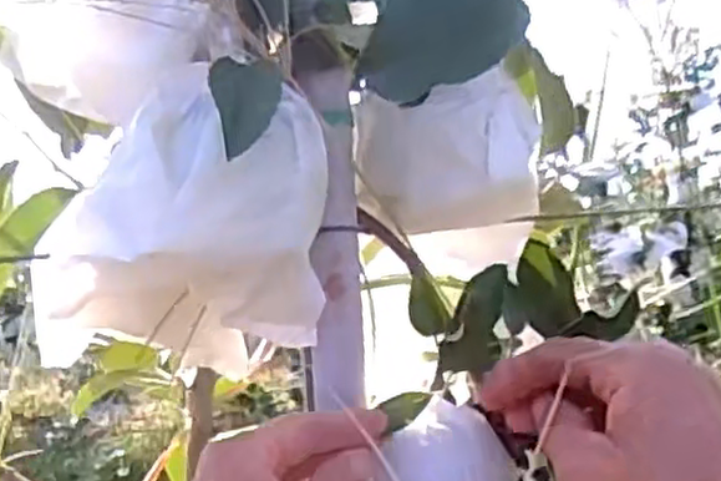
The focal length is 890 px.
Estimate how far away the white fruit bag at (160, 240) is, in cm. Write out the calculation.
Endpoints: (188, 64), (188, 366)
Real span ≈ 13.1 cm
Span in pixels = 366 - 64 = 302 px
Distance from the camera = focal length * real span / span in pixels = 890 * 13.1 / 302 = 38.6 cm
